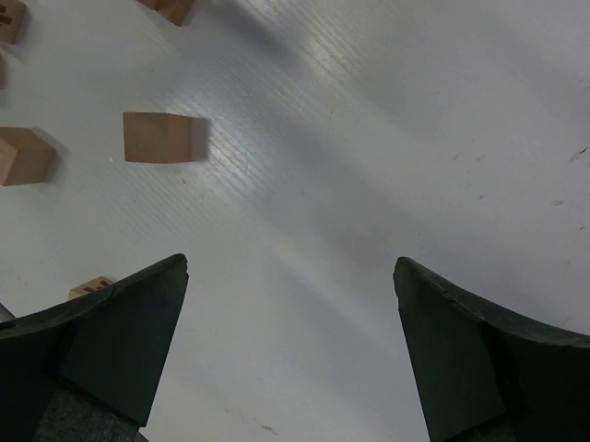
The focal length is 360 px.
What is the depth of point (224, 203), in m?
0.246
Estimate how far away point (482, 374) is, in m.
0.076
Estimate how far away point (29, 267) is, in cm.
28.9
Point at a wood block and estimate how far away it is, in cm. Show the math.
Pixel: (25, 156)
Edges: (27, 129), (27, 183)
Size in pixels = 183 - 129 = 54 px
Real size: about 4.0 cm
Depth = focal length * real size / size in pixels = 360 * 4.0 / 54 = 26.7 cm
